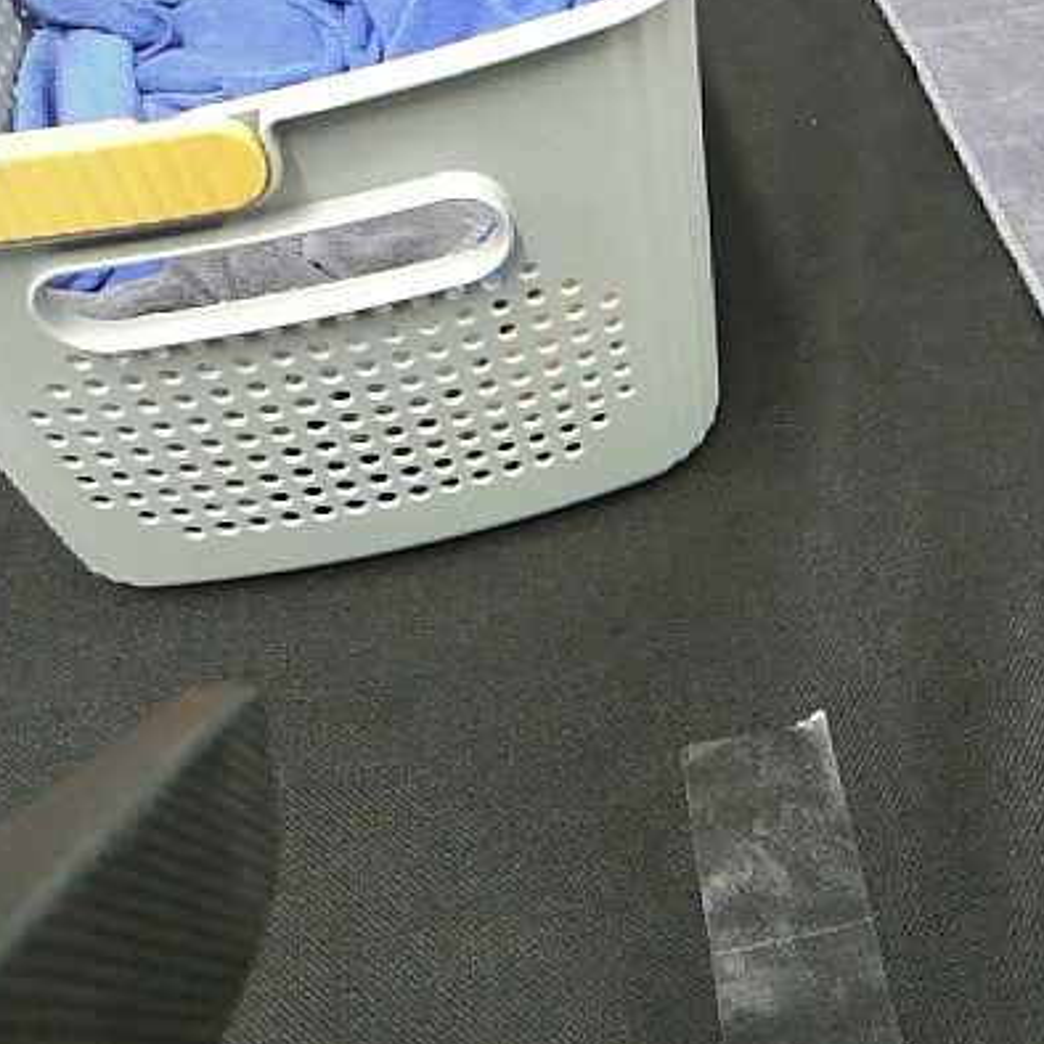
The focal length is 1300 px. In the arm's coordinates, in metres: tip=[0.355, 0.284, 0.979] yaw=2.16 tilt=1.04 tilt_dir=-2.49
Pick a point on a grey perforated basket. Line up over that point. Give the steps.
Grey perforated basket: pixel (414, 404)
Going straight down, the gripper lands: below the picture
Offset right in the picture ≈ -0.098 m
Offset up in the picture ≈ 0.205 m
Picture right, in the arm's axes = (cos(yaw), sin(yaw)) = (cos(2.16), sin(2.16)) = (-0.556, 0.831)
Picture up, in the arm's axes = (-sin(yaw), cos(yaw)) = (-0.831, -0.556)
Move = offset right × picture right + offset up × picture up = -0.098 × (-0.556, 0.831) + 0.205 × (-0.831, -0.556) = (-0.116, -0.195) m
Target = tip + move = (0.355, 0.284) + (-0.116, -0.195) = (0.239, 0.089) m
Distance to move = √((-0.116)² + (-0.195)²) = 0.227 m
Lined up already (within 0.02 m)? 0.227 ≥ 0.02, so no
